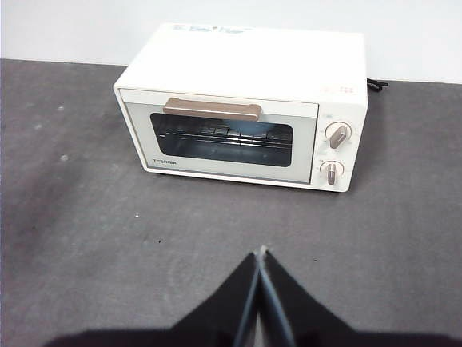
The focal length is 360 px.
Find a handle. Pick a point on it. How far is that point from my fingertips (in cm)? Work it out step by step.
Where the fingertips would meet: pixel (261, 260), depth ~ 13.4 cm
Handle: pixel (248, 112), depth ~ 48.7 cm
Forward = object depth - fingertip depth = 48.7 - 13.4 = 35.3 cm
Right of the fingertips ~ -1.9 cm
Down from the fingertips ~ -13.2 cm
Total distance = sqrt(forward**2 + right**2 + down**2) = sqrt(35.3**2 + (-1.9)**2 + (-13.2)**2) = 37.7 cm
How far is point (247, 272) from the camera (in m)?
0.110
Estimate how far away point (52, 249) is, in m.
0.563
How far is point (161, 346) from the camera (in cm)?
5.4
